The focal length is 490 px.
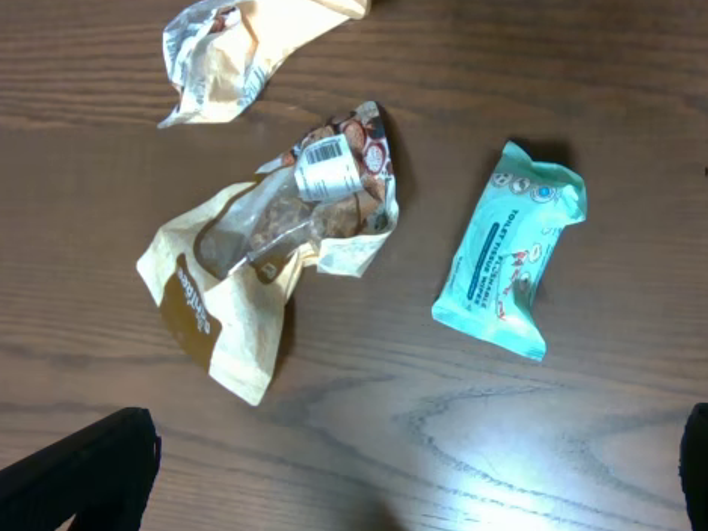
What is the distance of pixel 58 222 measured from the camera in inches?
16.75

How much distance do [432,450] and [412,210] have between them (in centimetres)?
16.9

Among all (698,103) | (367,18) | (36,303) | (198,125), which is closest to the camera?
(698,103)

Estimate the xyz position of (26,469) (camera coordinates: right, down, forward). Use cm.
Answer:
(-4.5, 2.8, 7.1)

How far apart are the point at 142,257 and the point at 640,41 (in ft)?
1.277

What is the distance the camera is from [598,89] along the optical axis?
30.5 centimetres

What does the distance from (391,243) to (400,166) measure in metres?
0.054

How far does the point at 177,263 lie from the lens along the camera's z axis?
0.357 metres

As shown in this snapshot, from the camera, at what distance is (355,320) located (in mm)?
354

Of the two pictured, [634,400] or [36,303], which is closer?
[634,400]

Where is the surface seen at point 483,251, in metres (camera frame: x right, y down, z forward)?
(0.078, -0.009, 0.288)

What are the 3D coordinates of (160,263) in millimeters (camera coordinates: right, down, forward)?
(-147, -2, 386)

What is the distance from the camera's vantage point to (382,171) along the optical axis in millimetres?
318

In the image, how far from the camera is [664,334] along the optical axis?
0.297 metres

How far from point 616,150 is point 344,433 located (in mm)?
269

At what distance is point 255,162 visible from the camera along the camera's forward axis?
0.374 meters

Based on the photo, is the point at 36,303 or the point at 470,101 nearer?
the point at 470,101

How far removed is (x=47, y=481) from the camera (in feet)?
0.232

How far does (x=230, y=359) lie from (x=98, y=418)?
0.533ft

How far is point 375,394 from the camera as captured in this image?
1.152ft

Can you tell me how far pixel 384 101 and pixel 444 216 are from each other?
92 millimetres

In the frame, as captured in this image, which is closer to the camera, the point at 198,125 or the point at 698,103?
the point at 698,103

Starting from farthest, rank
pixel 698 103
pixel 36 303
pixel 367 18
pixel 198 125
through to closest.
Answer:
1. pixel 36 303
2. pixel 198 125
3. pixel 367 18
4. pixel 698 103
